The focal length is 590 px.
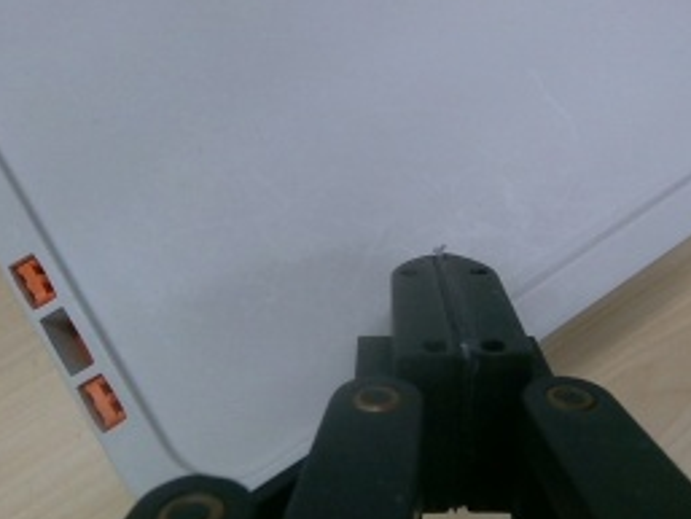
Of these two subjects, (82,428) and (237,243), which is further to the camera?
(82,428)

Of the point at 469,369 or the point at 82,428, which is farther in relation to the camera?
the point at 82,428

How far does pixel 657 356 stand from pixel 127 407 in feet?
0.834

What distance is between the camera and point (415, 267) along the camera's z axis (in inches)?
4.25

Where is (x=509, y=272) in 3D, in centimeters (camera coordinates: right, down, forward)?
(3.5, 0.3, 12.3)

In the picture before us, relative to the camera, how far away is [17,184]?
0.125 m

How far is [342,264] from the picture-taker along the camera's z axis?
0.125m

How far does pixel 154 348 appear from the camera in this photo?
12.0 centimetres

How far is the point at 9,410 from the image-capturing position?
10.81 inches

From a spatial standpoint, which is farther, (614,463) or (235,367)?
(235,367)

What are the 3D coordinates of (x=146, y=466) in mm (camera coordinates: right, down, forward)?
(-38, 40, 114)

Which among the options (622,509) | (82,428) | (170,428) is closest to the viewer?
(622,509)

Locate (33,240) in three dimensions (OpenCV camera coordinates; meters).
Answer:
(-0.063, -0.004, 0.122)

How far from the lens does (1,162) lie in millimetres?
125

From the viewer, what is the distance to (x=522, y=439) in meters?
0.070

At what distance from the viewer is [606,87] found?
0.130m

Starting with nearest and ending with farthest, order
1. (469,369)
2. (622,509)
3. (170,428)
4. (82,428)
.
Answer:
(622,509)
(469,369)
(170,428)
(82,428)

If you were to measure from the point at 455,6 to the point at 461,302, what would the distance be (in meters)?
0.082

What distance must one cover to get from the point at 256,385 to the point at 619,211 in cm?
8.6

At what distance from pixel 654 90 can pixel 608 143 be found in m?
0.018

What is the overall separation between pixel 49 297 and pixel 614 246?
0.117m

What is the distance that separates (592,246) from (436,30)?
0.061 metres

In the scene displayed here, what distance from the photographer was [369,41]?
13.4 centimetres
